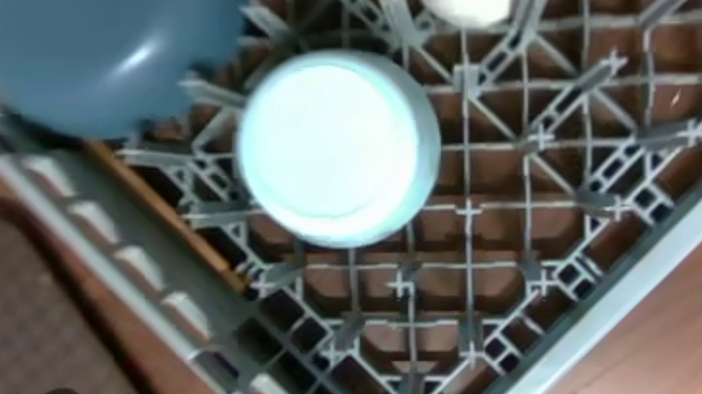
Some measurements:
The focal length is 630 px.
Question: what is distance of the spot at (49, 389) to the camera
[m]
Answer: 0.472 metres

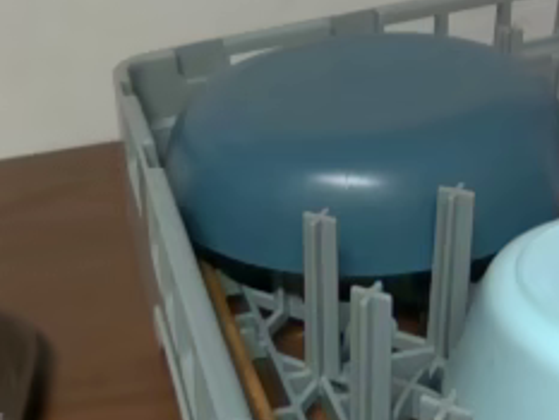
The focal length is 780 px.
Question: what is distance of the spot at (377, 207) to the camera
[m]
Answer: 0.330 metres

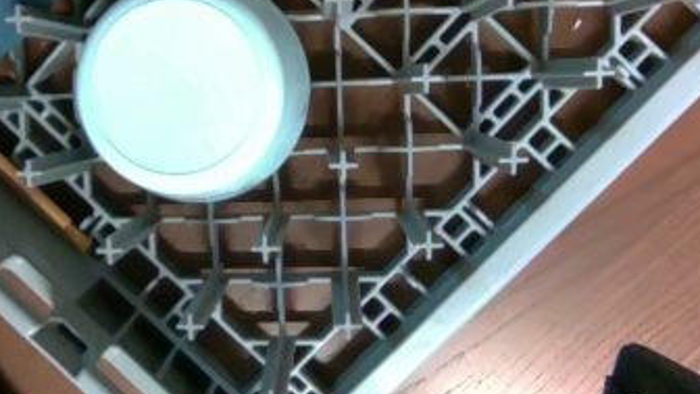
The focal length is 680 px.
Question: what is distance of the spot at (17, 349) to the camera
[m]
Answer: 0.418 metres

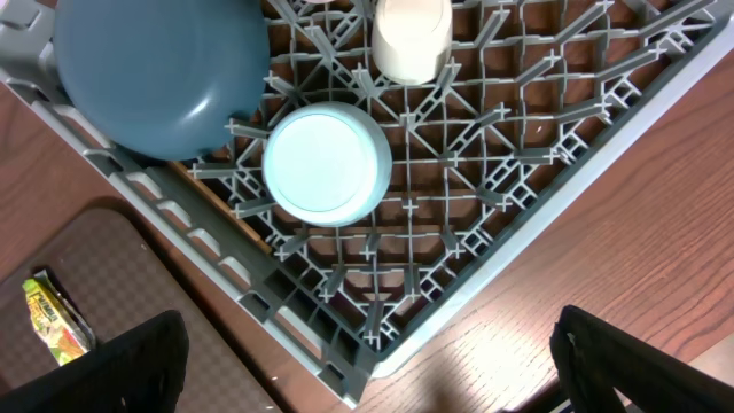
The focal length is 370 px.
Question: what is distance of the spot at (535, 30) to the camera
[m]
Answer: 0.363 metres

